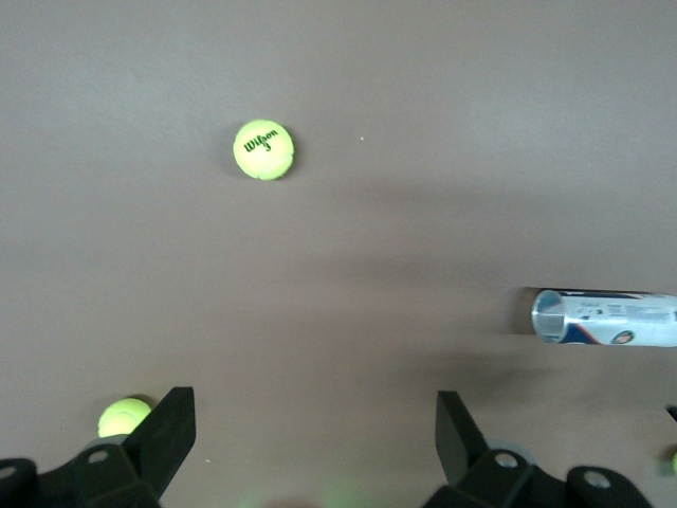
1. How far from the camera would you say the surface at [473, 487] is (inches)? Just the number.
4
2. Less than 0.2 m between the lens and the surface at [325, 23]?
No.
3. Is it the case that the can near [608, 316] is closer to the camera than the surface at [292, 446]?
Yes.
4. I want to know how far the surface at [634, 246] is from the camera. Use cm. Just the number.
60
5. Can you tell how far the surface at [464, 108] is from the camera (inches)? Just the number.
21
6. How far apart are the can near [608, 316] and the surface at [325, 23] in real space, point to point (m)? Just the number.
0.52
